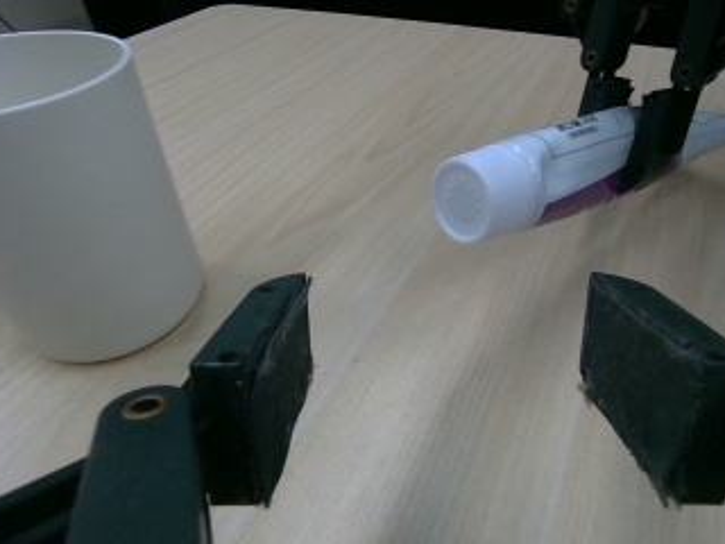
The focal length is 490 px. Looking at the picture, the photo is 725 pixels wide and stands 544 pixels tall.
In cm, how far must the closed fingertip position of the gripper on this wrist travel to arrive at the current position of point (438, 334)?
8.0

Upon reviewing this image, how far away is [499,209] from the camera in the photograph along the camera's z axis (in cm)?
15.1

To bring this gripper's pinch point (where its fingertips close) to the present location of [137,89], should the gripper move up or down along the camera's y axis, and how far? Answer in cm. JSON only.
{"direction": "up", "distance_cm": 6.5}

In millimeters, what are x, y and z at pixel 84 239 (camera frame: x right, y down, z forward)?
(-86, -10, 161)

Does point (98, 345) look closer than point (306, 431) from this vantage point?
No

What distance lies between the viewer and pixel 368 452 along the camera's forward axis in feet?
0.515

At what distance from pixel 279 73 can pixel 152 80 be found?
0.105 meters

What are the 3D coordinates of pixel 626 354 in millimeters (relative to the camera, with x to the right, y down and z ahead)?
(46, 14, 81)

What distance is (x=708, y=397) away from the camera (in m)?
0.064

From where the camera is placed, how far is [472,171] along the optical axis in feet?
0.494

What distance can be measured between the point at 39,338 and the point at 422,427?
14.0cm

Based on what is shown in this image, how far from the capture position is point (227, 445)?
2.88 inches

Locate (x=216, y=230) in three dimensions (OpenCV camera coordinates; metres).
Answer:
(-0.072, -0.021, 0.253)

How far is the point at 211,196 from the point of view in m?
0.278

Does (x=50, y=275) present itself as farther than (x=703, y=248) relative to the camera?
No

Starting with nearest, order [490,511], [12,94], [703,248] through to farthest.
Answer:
[490,511] < [12,94] < [703,248]

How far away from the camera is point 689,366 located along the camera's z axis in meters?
0.065

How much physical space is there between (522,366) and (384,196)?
0.126m

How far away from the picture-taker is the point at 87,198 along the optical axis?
0.154 meters

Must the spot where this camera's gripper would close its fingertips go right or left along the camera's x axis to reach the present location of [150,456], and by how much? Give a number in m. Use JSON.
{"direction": "left", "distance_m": 0.045}

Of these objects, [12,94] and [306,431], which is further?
[12,94]

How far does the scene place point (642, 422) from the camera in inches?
3.04

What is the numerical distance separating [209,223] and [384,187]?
0.304ft

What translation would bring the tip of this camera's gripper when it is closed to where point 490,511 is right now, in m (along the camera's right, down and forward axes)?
(0.017, 0.062, 0.027)

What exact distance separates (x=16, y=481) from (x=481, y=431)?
0.481 feet

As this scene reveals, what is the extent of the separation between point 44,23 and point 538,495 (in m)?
1.927

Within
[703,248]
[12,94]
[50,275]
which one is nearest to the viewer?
[50,275]
